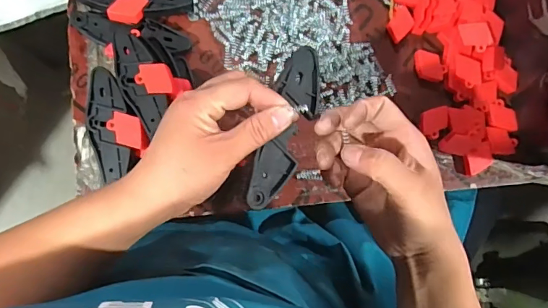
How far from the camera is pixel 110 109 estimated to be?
1.369ft

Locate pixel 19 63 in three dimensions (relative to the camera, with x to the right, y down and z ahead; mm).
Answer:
(-635, -224, 1046)

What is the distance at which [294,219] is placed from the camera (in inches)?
19.58

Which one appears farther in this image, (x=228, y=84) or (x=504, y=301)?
(x=504, y=301)

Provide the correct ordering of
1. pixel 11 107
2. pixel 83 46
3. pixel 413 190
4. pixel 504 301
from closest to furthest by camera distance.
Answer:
pixel 413 190, pixel 83 46, pixel 504 301, pixel 11 107

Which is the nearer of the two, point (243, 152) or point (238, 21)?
point (243, 152)

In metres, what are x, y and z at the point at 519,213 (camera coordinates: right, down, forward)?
(0.769, 0.187, 1.315)

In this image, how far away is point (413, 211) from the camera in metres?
0.286

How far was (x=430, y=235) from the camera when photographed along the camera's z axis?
0.296 metres

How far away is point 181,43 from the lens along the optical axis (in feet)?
1.534

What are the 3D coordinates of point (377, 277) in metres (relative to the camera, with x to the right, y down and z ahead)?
(0.104, 0.124, 0.423)

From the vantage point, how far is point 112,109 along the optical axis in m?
0.416

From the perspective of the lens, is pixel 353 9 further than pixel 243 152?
Yes

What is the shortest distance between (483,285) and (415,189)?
862mm

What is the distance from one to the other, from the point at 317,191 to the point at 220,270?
0.581 ft

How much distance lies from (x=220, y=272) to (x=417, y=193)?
6.28 inches

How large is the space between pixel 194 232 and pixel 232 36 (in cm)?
22.4

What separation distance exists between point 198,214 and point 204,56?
17.8 cm

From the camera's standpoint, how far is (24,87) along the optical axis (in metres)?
1.081

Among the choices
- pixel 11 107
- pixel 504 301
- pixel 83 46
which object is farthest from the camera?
pixel 11 107

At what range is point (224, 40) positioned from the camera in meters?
0.478

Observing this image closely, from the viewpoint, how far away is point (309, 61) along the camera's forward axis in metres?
0.324

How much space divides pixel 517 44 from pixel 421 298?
0.338 m
